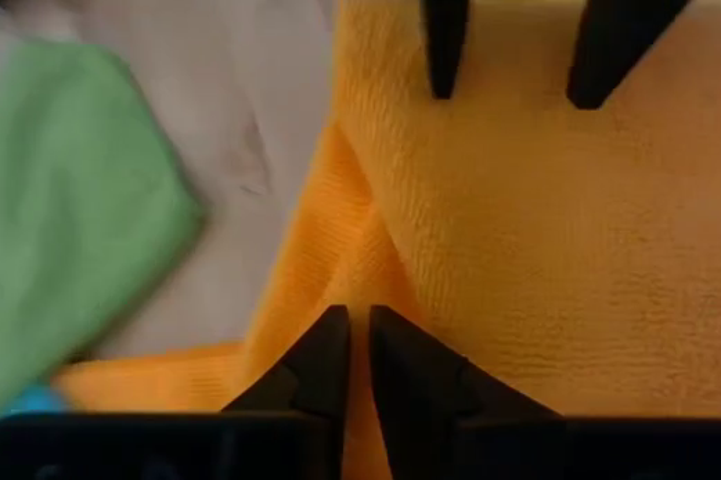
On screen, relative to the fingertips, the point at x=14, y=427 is lower.
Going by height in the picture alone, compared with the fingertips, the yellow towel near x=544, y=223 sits higher.
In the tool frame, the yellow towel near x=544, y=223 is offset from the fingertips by 0.050 m right, 0.021 m up and 0.021 m forward.
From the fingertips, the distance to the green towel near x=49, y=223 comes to 0.185 m.
